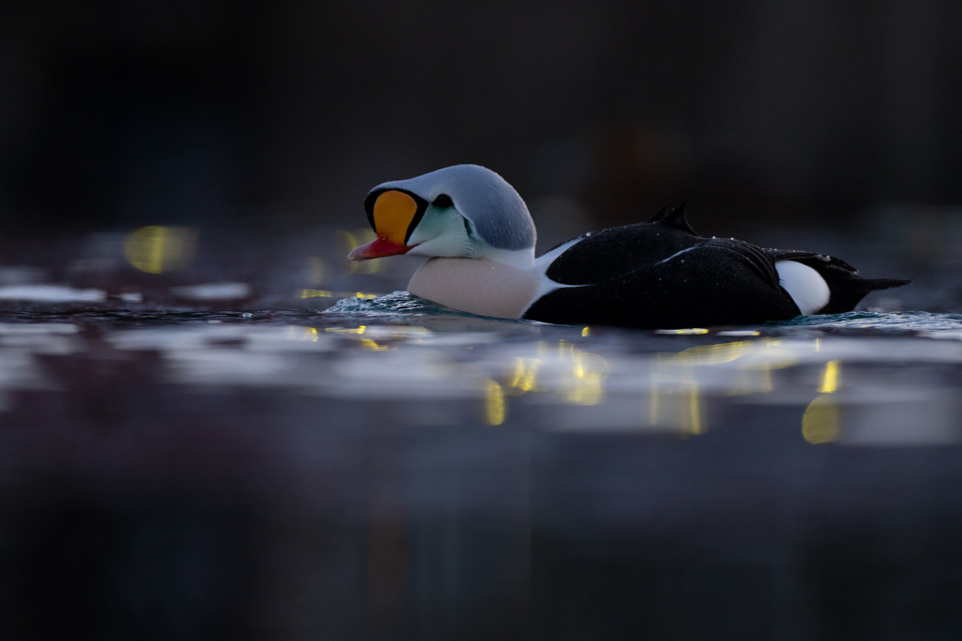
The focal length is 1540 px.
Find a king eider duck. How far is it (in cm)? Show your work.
Location: (594, 261)
Opposite edges: (374, 230), (902, 284)
Size in the image = √((902 - 374)² + (284 - 230)²) = 531 px
Real size ≈ 47.0 cm
Depth = focal length × real size / size in the image = 1540 × 47.0 / 531 = 136.3 cm
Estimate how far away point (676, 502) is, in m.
0.947
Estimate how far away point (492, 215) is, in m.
1.385
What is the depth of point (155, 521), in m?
0.927
